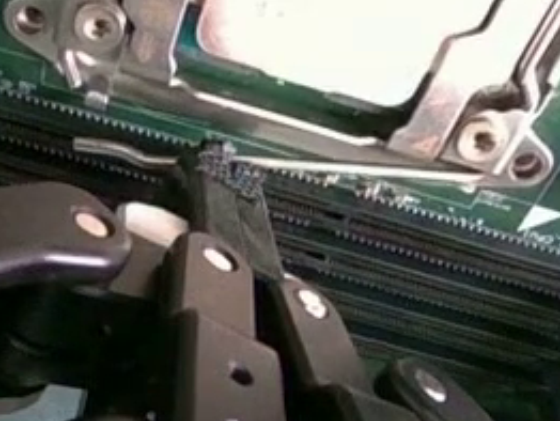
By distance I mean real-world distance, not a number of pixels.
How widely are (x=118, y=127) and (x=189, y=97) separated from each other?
1.6cm

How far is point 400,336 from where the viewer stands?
7.40 inches

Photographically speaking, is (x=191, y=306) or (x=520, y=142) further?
(x=520, y=142)

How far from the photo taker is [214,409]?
0.085m

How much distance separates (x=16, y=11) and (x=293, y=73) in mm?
49

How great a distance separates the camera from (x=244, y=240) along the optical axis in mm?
133

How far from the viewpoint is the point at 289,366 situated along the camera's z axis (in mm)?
112

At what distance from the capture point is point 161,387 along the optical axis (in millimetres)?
91

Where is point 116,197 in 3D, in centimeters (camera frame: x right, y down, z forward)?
(-3.2, -0.3, 16.3)

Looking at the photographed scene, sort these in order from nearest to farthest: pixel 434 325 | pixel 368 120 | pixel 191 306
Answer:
pixel 191 306
pixel 368 120
pixel 434 325

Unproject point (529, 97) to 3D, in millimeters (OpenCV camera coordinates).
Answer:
(41, -19, 151)

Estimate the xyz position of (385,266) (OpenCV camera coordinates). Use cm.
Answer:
(2.1, 1.1, 17.6)

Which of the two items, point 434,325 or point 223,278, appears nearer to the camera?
point 223,278

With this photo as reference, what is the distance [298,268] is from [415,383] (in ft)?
0.195

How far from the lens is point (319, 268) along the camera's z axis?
176 mm

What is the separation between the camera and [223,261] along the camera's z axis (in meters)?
0.120

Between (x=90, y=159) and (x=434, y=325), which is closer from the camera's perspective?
(x=90, y=159)

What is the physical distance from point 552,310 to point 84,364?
109mm

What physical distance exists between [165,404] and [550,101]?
0.329 feet

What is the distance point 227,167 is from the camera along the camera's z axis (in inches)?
5.99

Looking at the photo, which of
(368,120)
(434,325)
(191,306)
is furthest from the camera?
(434,325)

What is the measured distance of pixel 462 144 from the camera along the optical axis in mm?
154
